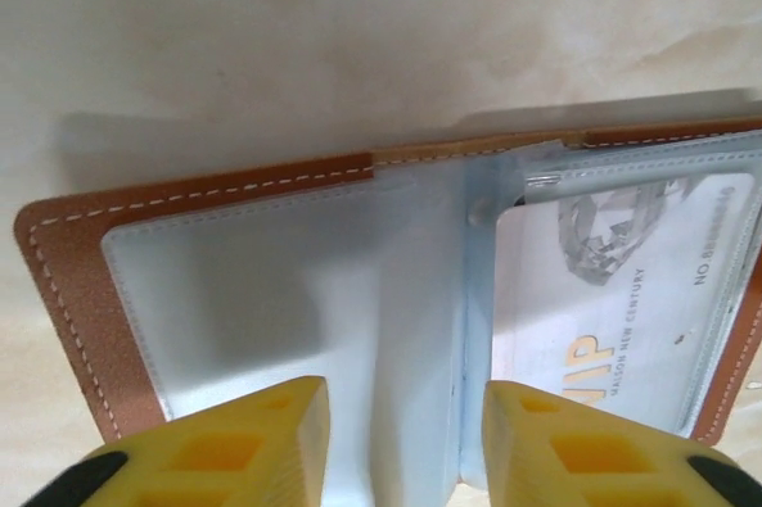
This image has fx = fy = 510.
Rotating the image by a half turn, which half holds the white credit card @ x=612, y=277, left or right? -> left
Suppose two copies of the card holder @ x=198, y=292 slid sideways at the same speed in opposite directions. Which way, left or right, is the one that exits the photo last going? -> right
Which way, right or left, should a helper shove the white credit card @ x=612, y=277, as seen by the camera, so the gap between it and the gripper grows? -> right
